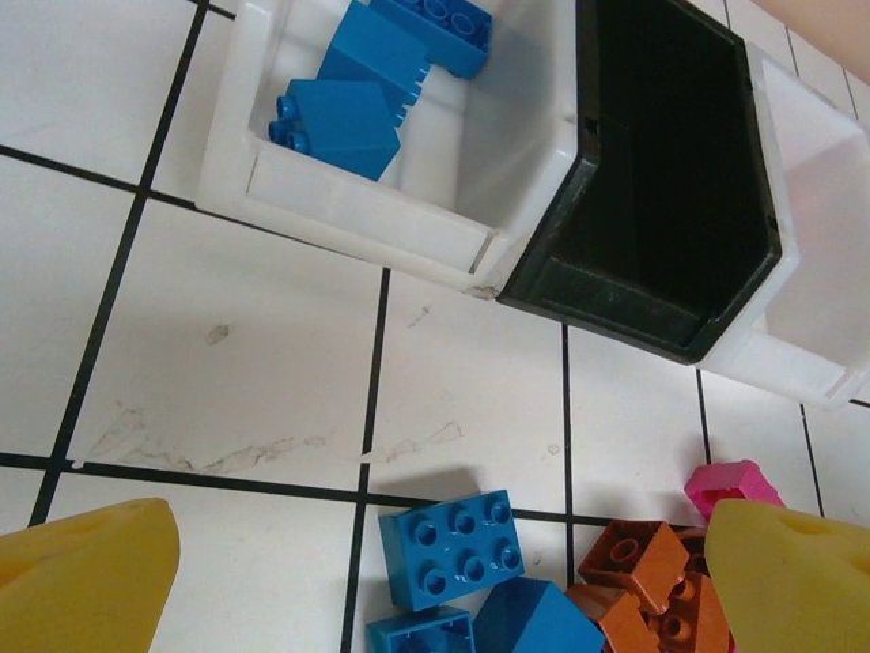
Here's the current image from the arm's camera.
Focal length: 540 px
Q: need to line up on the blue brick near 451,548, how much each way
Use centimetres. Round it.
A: Right 1 centimetre, then down 8 centimetres
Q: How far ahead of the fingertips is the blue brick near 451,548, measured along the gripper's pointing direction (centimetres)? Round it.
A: Around 7 centimetres
